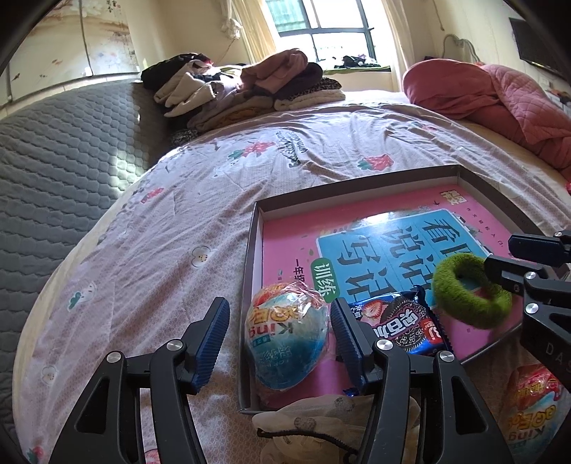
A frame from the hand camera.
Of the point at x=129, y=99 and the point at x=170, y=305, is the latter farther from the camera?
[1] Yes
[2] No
[2] No
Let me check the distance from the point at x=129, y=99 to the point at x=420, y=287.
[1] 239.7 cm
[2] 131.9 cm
[2] 131.9 cm
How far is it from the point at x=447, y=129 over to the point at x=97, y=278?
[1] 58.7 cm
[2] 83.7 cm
[2] 83.7 cm
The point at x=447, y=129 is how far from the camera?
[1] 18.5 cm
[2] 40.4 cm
[2] 40.4 cm
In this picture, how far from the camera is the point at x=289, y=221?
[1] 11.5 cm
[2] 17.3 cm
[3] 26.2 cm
[3] 26.2 cm
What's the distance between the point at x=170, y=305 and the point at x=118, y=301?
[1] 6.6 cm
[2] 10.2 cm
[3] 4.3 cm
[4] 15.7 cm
[2] 10.2 cm
